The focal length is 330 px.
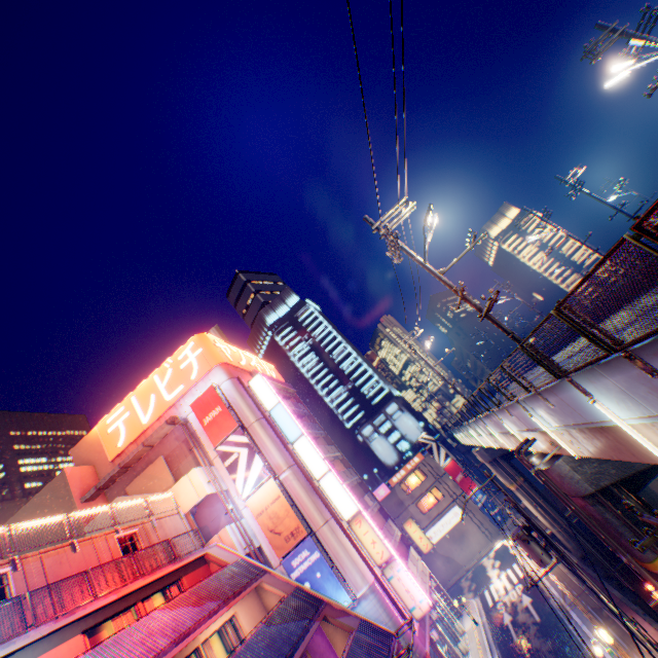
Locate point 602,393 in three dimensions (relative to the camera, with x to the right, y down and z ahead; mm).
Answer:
(5862, 1375, 7039)

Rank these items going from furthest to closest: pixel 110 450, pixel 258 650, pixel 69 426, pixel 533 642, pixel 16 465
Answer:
pixel 69 426 → pixel 16 465 → pixel 110 450 → pixel 533 642 → pixel 258 650

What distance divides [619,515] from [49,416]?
224ft

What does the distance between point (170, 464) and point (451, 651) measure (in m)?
25.3

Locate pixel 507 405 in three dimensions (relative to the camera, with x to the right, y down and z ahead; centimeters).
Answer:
(750, 322, 1383)

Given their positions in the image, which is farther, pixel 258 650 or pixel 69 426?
pixel 69 426

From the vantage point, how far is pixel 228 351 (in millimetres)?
32250

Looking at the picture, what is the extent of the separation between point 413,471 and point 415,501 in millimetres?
3637

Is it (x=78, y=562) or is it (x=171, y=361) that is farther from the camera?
(x=171, y=361)

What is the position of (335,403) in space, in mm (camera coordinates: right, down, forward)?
(1603, 17884, 78938)

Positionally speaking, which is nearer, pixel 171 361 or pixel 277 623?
pixel 277 623

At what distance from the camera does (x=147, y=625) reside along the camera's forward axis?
41.6 ft

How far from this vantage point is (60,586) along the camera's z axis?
12.5 meters

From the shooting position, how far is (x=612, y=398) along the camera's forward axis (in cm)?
689

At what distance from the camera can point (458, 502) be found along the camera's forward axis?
42.3 meters

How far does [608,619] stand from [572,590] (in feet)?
14.5

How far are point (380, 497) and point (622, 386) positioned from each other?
4419 cm

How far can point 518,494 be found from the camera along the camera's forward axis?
3152 centimetres

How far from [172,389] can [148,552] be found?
1417 centimetres

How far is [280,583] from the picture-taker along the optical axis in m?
18.3

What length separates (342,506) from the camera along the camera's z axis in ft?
79.5

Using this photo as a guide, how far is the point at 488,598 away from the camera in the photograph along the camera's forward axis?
30031 millimetres

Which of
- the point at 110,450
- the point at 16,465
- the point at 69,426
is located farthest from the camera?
the point at 69,426
